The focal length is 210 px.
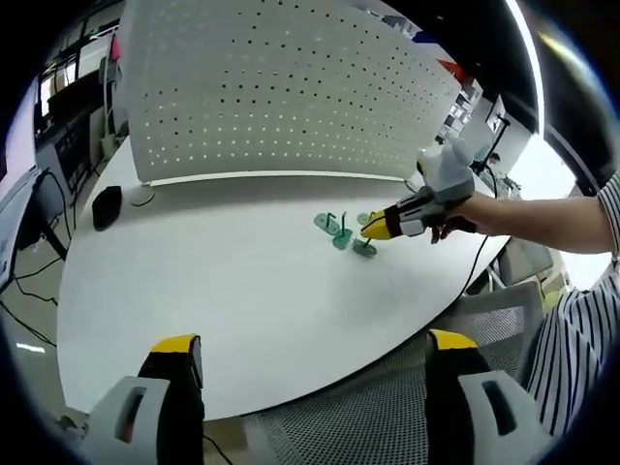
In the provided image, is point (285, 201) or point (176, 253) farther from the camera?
point (285, 201)

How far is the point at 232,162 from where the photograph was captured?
0.344 metres

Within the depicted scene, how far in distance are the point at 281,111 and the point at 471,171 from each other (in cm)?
30.8

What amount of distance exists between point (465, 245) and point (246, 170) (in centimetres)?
58.9

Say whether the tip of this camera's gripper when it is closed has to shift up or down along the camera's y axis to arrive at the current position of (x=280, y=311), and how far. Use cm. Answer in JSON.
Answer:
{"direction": "down", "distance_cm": 3.5}

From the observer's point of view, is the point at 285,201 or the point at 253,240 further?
the point at 285,201

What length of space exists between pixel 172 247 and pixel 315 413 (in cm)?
27.7

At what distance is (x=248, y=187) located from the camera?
0.362 metres

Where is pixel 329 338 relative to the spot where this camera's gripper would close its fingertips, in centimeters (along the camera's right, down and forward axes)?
(2.4, 6.9, 10.3)

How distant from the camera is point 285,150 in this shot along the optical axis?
0.370 metres

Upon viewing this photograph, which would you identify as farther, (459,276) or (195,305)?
(459,276)

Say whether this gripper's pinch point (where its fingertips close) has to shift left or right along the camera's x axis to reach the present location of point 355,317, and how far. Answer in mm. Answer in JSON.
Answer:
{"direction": "right", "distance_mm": 60}

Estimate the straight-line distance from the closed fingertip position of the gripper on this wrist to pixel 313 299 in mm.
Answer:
135

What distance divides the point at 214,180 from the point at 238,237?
0.151 m

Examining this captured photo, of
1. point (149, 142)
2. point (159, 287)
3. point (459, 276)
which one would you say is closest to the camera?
point (159, 287)

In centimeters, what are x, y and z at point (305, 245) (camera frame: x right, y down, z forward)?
(-0.9, 0.9, 31.0)

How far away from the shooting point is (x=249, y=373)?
177mm

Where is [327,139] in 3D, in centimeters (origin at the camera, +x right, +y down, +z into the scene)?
(3.3, -20.4, 38.3)

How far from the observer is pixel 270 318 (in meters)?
0.226

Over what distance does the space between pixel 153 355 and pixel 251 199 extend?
1.020ft

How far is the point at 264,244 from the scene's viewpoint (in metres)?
0.292

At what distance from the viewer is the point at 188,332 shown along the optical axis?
7.22 inches

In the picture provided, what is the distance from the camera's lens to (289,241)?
1.006 feet

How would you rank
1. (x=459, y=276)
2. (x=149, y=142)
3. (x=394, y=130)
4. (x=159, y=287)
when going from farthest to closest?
(x=394, y=130), (x=459, y=276), (x=149, y=142), (x=159, y=287)

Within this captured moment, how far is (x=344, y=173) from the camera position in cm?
47.7

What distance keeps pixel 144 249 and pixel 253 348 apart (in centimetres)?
20.8

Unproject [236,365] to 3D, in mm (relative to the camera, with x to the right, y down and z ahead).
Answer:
(-80, 134, 179)
